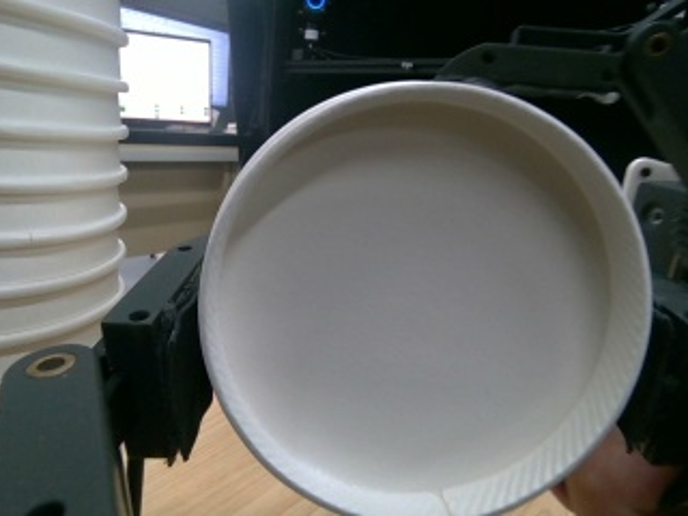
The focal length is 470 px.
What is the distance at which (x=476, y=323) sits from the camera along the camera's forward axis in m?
0.081

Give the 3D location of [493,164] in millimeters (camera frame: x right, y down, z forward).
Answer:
(25, -16, 79)

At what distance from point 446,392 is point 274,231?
4.1 centimetres

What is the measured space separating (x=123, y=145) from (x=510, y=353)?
1717 millimetres

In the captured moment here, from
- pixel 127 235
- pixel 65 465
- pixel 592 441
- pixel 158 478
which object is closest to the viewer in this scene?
pixel 65 465

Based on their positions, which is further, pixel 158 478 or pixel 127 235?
pixel 127 235

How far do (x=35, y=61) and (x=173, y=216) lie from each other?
70.84 inches

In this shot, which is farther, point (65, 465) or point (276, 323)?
point (276, 323)

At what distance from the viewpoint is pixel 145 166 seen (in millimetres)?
1673

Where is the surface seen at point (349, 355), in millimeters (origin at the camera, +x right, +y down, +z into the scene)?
(1, 17, 81)

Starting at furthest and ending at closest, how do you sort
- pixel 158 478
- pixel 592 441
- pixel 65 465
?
pixel 158 478
pixel 592 441
pixel 65 465

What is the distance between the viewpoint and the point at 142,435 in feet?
0.240

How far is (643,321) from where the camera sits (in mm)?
73

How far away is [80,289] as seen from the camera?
0.140 m

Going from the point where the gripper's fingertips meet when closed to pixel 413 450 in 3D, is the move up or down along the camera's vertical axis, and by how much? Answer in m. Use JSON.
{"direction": "down", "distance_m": 0.025}

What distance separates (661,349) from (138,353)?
82 millimetres

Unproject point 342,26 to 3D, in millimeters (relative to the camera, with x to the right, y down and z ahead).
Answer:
(-3, -675, 1358)

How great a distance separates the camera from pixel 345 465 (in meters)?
0.077

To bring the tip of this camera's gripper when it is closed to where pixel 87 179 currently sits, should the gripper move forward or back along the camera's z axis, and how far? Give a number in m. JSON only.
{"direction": "forward", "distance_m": 0.020}

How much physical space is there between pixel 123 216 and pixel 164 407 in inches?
4.19

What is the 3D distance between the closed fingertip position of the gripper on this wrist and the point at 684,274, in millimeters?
88

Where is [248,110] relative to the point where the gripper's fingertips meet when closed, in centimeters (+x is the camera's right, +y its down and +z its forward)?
(-33.7, -51.3, 148.6)

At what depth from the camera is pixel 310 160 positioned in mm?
78

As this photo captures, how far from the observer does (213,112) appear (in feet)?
7.030

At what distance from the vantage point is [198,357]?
0.272ft
